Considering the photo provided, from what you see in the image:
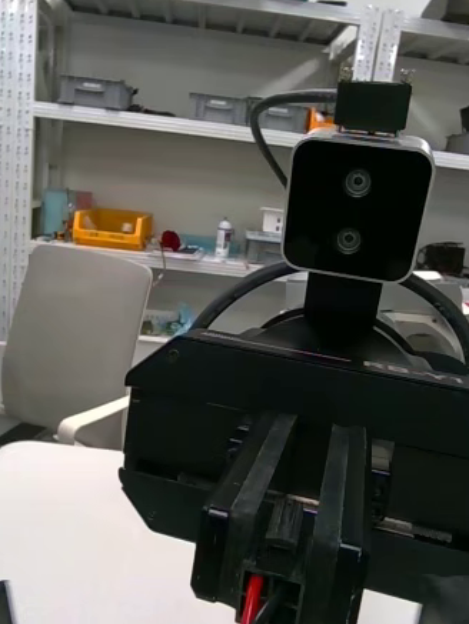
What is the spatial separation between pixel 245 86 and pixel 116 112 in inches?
28.68

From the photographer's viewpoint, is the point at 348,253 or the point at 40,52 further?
the point at 40,52

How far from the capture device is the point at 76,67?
280.6cm

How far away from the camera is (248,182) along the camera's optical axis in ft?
9.592

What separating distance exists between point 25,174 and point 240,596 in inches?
103.36

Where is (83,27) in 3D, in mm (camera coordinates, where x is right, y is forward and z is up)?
(-730, 2769, 1375)

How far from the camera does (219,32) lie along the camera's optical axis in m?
2.783

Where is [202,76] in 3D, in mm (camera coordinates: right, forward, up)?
(-159, 2826, 1161)

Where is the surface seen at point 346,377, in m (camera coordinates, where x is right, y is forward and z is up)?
(0.033, 0.163, -0.019)

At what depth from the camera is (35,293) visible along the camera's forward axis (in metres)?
1.502

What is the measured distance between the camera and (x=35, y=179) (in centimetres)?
265.0

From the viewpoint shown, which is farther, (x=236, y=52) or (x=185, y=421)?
(x=236, y=52)

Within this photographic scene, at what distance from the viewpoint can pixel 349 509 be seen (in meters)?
0.112

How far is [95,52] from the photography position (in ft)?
9.170

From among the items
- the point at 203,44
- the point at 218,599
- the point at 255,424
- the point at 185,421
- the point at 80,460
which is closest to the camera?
the point at 218,599

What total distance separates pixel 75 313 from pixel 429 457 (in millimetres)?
1351

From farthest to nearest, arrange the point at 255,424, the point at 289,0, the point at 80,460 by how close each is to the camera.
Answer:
the point at 289,0 → the point at 80,460 → the point at 255,424

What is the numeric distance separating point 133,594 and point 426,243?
284.8 cm

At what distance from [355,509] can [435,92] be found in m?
3.092

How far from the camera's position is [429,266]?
3048 mm

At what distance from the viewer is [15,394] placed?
1.447 m

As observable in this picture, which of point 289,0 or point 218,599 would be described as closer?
point 218,599

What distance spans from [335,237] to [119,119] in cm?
246.1
